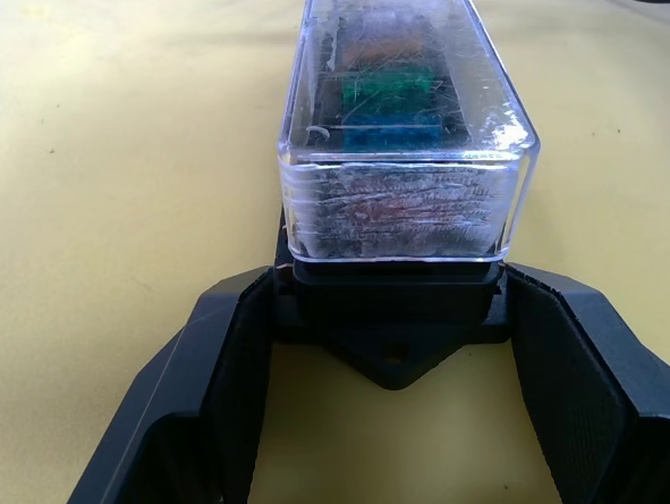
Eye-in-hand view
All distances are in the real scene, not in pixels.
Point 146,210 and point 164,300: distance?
3.3 cm
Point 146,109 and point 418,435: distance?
14.5 cm
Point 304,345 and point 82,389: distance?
4.7 cm
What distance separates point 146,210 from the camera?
12.7 cm
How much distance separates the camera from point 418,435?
8.8 cm
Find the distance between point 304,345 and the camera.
9.7 cm
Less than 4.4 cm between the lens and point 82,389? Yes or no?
no
